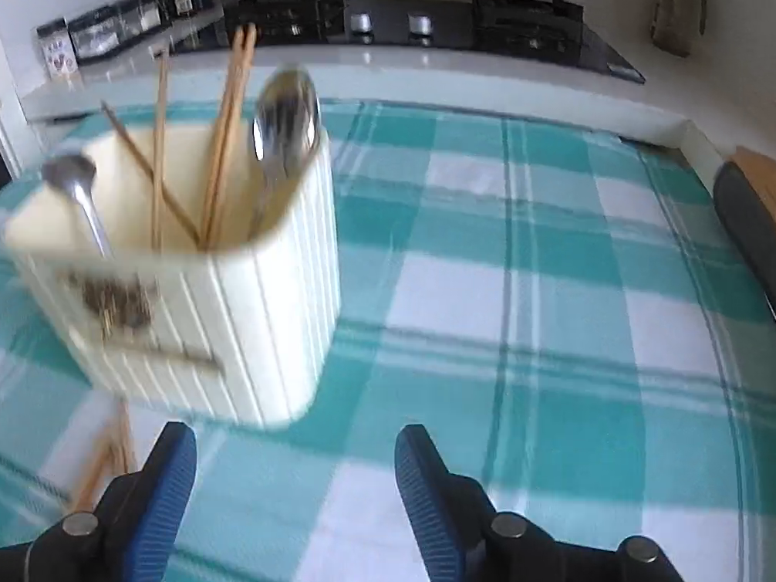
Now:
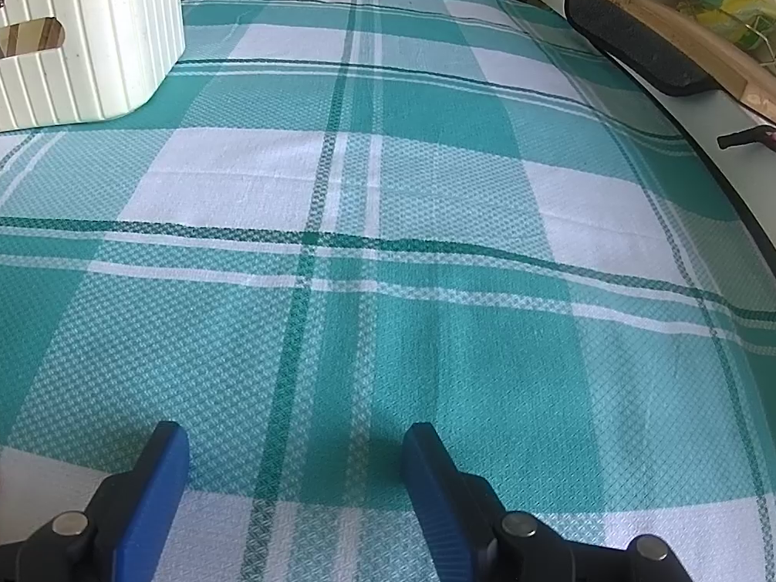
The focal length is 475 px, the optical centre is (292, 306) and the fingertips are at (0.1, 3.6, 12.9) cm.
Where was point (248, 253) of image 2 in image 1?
out of view
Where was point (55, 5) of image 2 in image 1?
[211, 340]
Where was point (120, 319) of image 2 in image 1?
out of view
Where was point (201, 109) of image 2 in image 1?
[363, 432]
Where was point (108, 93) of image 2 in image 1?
[270, 407]
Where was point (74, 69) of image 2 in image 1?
[234, 390]
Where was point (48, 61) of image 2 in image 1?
[206, 378]
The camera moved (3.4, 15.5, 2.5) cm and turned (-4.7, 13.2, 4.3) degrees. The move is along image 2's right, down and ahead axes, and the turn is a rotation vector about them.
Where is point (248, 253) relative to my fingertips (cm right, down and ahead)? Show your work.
Match in image 1: out of view, so can't triangulate
Estimated depth: about 17.1 cm
Right of the camera = (x - centre x) * depth / focal length = (248 - 292) * 17.1 / 475 = -1.6 cm
Down from the camera = (y - centre y) * depth / focal length = (253 - 306) * 17.1 / 475 = -1.9 cm
From the fingertips = (right, down, depth) - fingertips = (-1.6, -1.9, 17.1) - (0.1, 3.6, 12.9) = (-1.7, -5.5, 4.2) cm
Is that point where the fingertips would close? no
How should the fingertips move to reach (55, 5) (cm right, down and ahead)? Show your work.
Match in image 1: (211, 340)
Lens distortion: too large to triangulate
Estimated depth: about 17.9 cm
Right of the camera: about -11.7 cm
Down from the camera: about -14.9 cm
From the fingertips = (right, down, depth) - fingertips = (-11.7, -14.9, 17.9) - (0.1, 3.6, 12.9) = (-11.8, -18.5, 5.0) cm
Is that point where the fingertips would close? no
